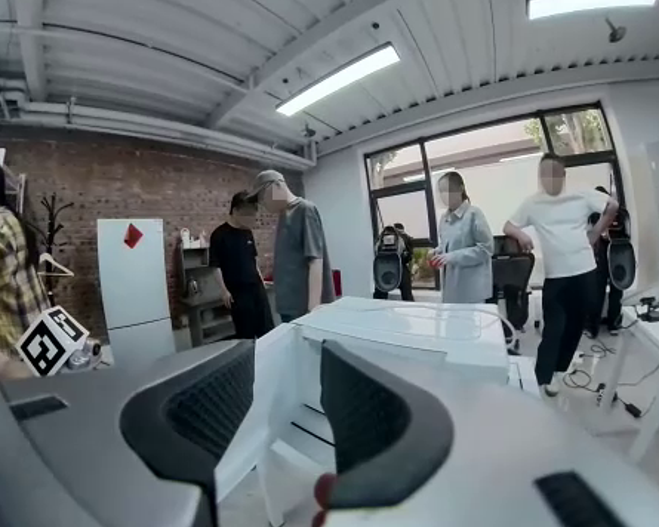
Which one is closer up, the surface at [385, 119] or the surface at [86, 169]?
The surface at [86, 169]
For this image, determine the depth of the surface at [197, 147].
2.21 m
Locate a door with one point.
[279, 393]
